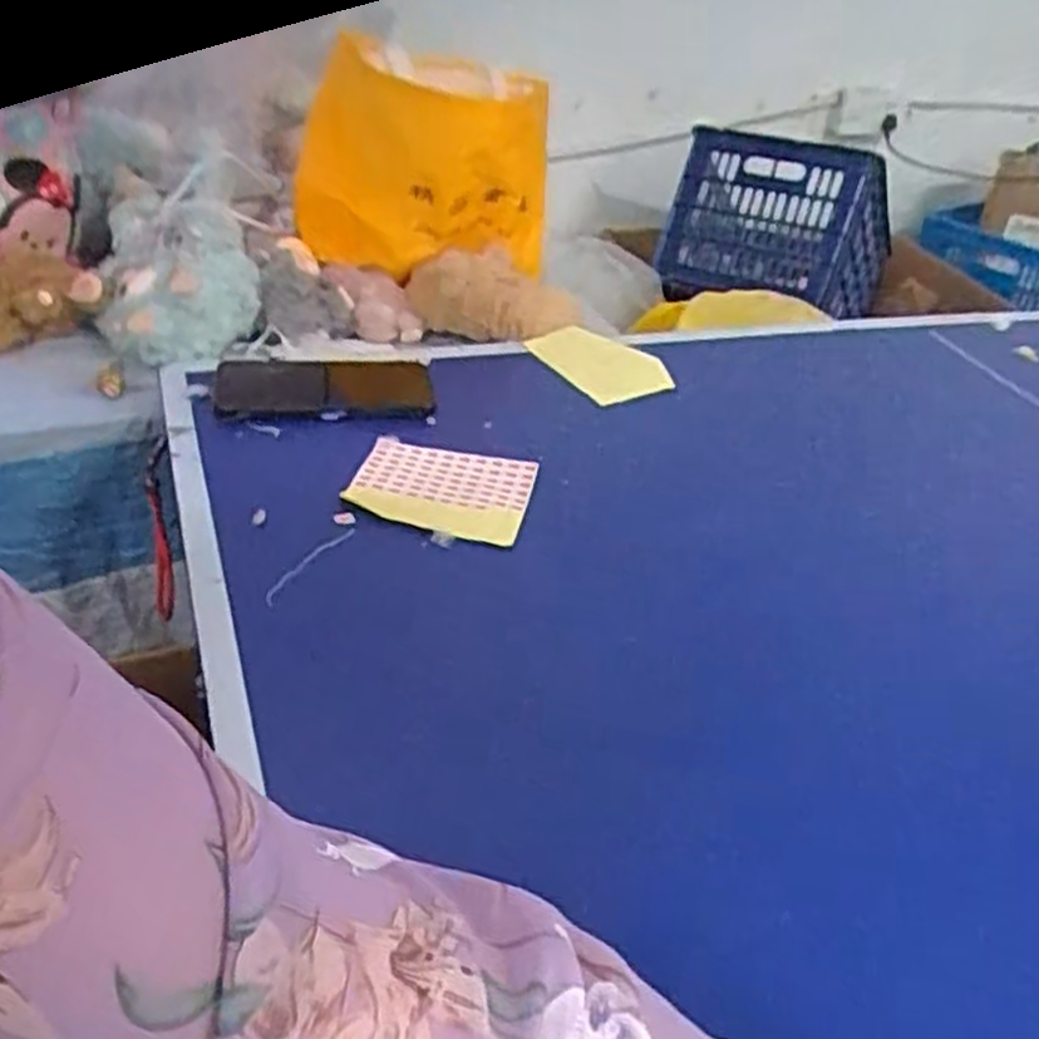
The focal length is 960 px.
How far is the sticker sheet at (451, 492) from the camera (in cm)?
65.4
